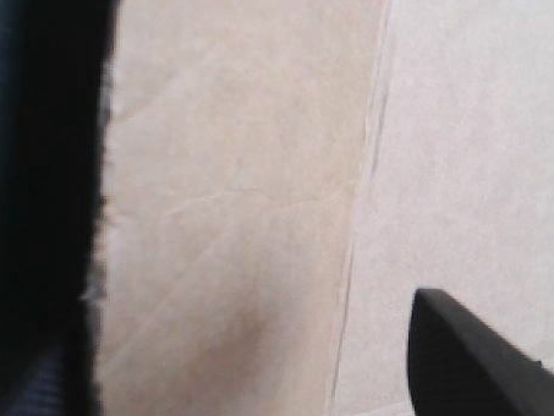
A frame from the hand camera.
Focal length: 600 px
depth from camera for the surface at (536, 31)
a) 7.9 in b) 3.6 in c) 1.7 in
a) 7.9 in
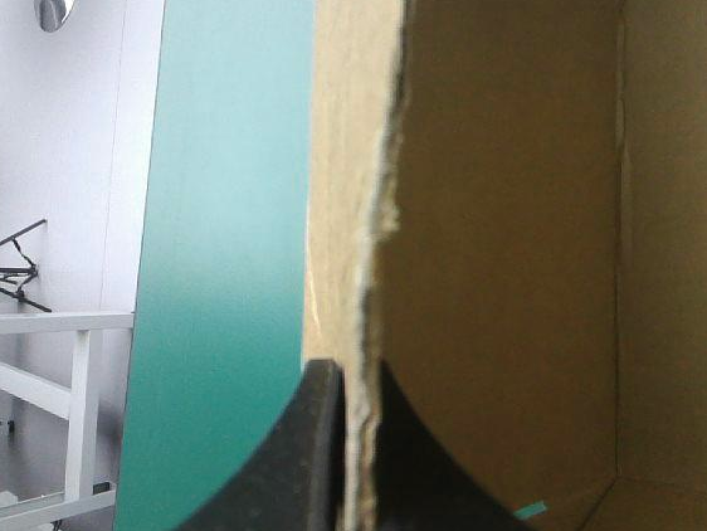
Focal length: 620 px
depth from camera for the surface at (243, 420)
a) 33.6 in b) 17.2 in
b) 17.2 in
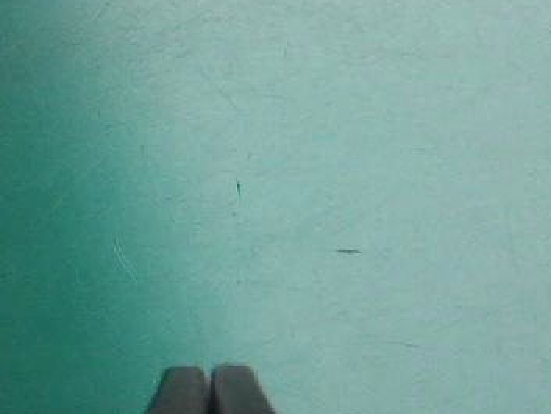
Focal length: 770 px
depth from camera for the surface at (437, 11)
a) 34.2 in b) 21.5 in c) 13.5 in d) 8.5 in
c) 13.5 in
